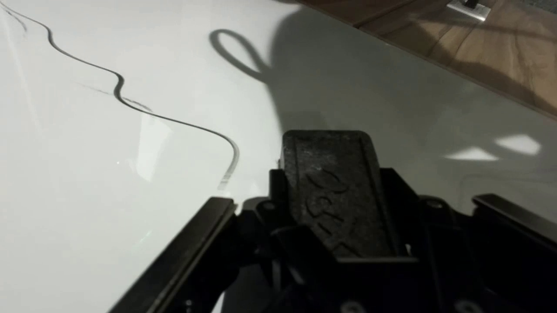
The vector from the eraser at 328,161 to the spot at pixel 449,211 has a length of 6 centimeters.
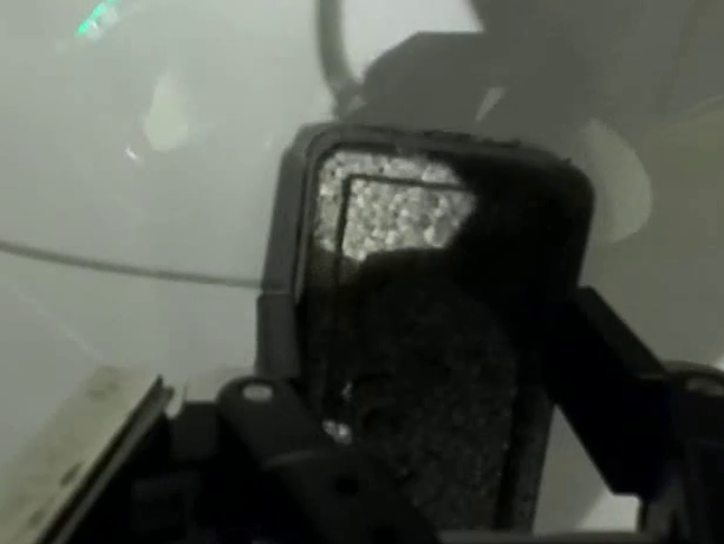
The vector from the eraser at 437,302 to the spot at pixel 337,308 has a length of 2 centimeters.
